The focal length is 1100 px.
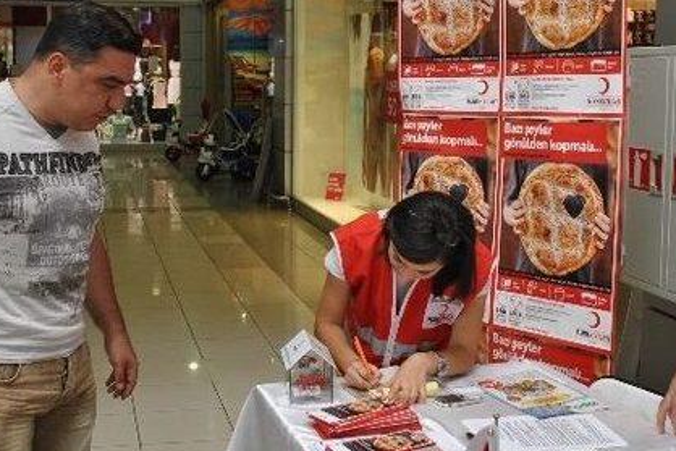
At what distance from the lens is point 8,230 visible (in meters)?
2.32

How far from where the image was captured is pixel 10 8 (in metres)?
21.6

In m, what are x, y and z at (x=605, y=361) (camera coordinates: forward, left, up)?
(3.66, -0.90, -0.46)

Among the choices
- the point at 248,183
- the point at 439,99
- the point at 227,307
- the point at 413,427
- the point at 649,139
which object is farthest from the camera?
the point at 248,183

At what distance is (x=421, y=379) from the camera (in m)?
2.51

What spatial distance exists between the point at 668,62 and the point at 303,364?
1.68 meters

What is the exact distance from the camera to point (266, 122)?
13030 mm

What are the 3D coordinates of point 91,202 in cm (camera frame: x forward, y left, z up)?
(248, 55, 5)

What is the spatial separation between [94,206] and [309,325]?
4146 millimetres

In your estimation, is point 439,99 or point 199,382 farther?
point 199,382

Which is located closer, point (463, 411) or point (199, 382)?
point (463, 411)

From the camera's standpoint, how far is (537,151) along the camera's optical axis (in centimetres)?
379

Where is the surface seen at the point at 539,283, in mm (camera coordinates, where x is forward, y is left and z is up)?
(3826, -705, -204)

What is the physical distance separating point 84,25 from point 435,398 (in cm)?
113

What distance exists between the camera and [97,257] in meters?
2.71

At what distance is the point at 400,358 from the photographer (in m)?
2.84

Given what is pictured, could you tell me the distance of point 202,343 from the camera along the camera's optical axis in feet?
20.0

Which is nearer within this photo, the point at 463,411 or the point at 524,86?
the point at 463,411

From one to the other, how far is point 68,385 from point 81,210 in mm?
394

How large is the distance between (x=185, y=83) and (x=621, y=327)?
54.8 ft

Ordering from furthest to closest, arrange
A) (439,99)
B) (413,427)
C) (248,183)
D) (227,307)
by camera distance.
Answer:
(248,183), (227,307), (439,99), (413,427)

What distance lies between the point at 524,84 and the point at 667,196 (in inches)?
26.2

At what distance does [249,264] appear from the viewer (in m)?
8.66
